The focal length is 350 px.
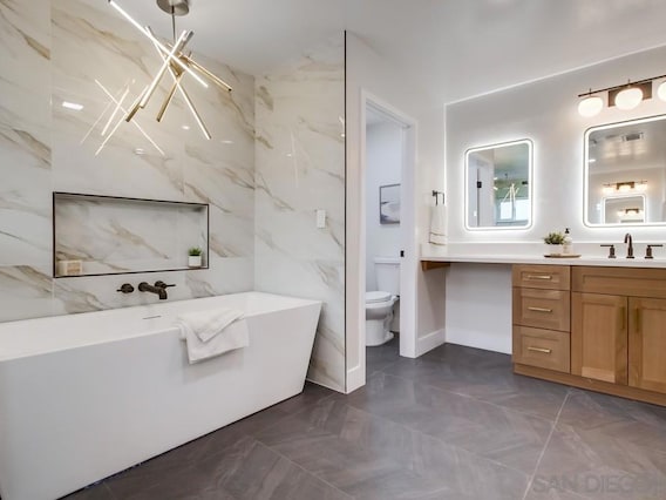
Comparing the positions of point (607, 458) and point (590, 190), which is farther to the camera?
point (590, 190)

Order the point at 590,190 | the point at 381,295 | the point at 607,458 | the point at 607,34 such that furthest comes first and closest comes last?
the point at 381,295
the point at 590,190
the point at 607,34
the point at 607,458

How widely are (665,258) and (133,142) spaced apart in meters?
3.95

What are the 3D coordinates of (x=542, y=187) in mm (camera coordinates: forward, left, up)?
(3195, -1912, 572)

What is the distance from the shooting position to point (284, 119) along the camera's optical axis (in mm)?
2934

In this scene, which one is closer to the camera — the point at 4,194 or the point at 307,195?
the point at 4,194

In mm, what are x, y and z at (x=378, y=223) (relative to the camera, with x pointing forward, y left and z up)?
(4337, -557, 324)

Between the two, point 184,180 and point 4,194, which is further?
point 184,180

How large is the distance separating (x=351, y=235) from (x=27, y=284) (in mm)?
1963

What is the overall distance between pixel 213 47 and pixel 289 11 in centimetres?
75

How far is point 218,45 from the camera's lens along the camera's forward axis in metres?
2.64

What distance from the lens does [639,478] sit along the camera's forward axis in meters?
1.59

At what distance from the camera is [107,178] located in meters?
2.34

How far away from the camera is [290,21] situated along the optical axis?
2.36m

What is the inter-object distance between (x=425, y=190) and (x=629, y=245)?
1656 mm

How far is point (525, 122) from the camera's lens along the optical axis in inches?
129

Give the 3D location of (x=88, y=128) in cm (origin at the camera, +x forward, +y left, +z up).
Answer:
(225, 155, 77)

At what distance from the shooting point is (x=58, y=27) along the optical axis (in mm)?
2116

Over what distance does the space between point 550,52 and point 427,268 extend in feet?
6.53

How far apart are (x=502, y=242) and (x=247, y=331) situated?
2.60 metres

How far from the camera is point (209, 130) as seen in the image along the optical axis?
2856mm

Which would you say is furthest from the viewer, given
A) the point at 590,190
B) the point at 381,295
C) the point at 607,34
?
the point at 381,295

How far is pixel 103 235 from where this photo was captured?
240cm
